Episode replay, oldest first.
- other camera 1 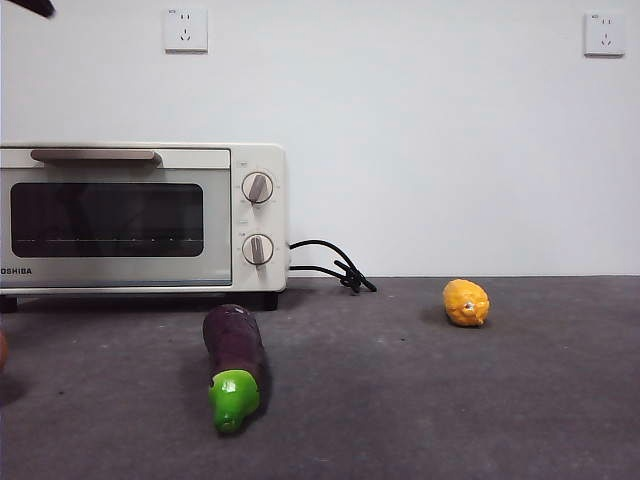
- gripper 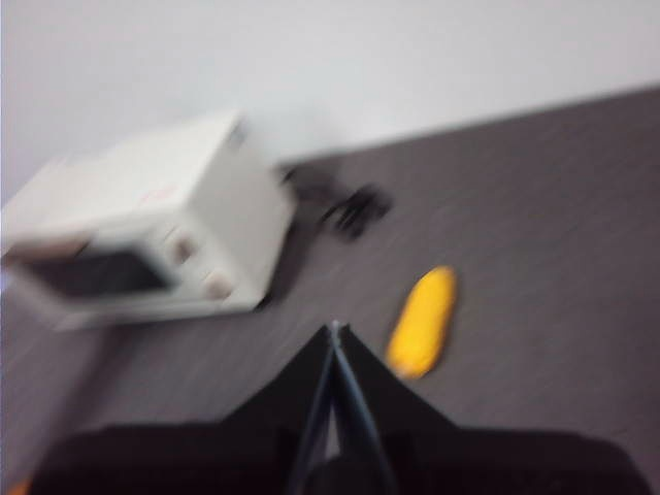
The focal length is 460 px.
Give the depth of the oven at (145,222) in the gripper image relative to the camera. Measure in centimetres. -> 49.6
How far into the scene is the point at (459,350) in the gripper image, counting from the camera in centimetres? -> 48.0
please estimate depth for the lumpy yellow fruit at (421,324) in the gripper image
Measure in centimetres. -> 47.3
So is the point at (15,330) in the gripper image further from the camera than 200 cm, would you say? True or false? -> false
